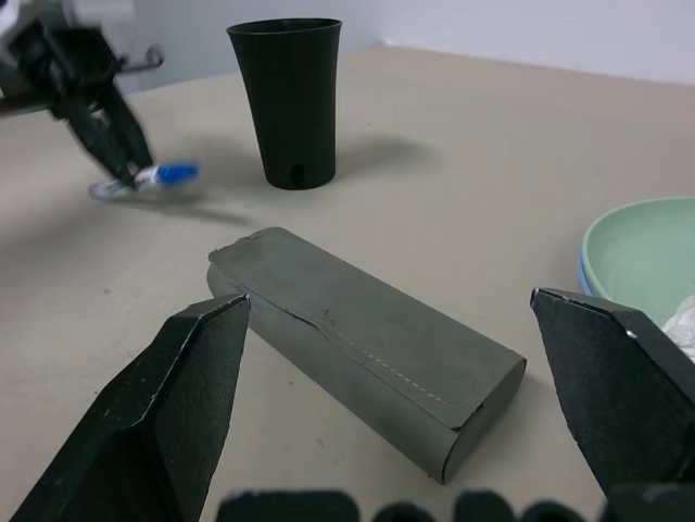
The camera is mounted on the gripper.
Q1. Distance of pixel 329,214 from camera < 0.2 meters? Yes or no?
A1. no

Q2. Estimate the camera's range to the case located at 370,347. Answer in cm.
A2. 16.3 centimeters

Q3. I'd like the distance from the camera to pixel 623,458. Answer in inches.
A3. 2.7 inches

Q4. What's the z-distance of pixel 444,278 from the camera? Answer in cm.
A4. 23.8 centimeters

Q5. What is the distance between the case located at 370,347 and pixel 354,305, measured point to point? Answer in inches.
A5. 1.0 inches

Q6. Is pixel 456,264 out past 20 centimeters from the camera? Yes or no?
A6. yes

